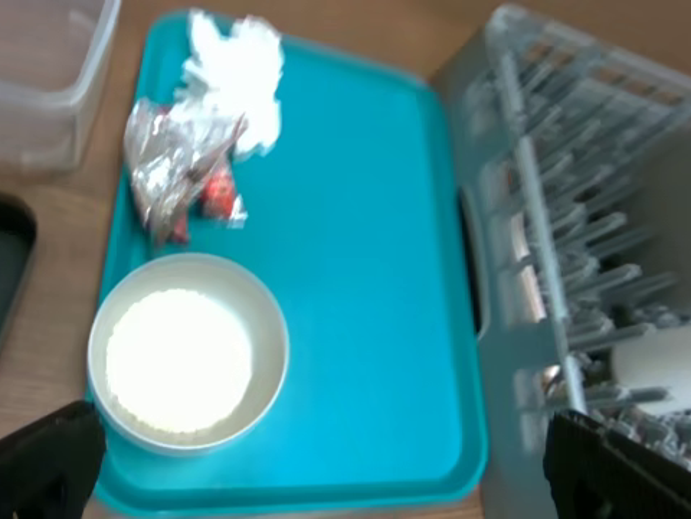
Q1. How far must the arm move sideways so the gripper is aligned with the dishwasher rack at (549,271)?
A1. right: 17.2 cm

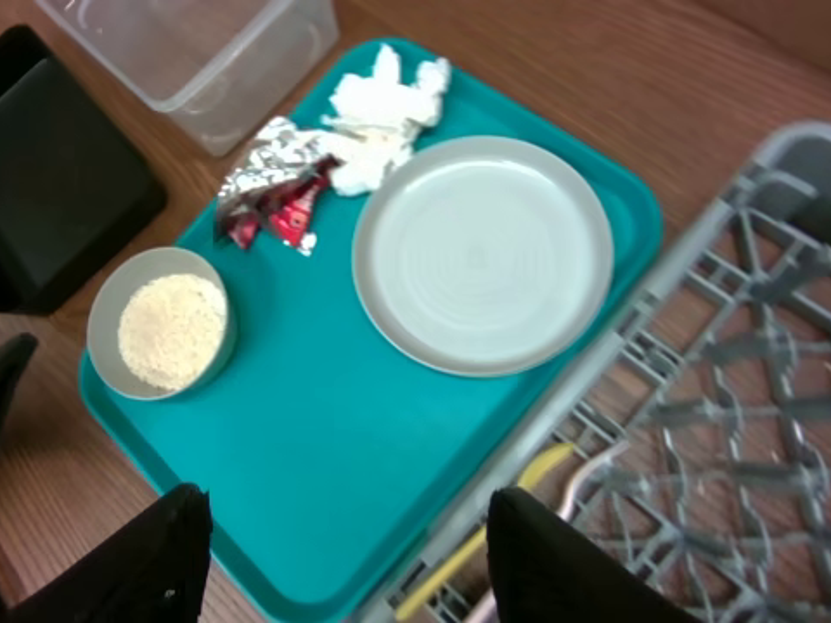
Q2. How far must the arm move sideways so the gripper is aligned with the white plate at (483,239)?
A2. right: 10.3 cm

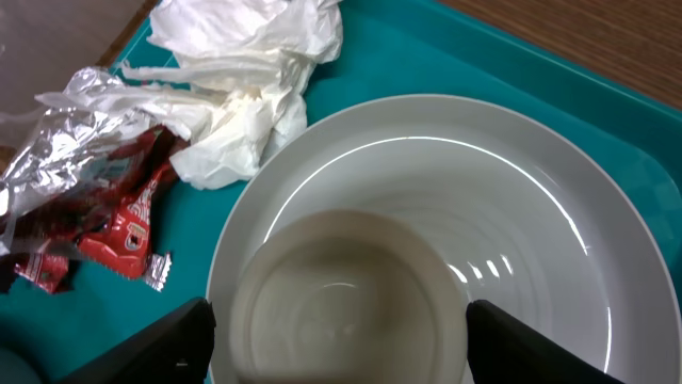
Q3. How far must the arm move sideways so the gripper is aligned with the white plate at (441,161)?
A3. right: 4.9 cm

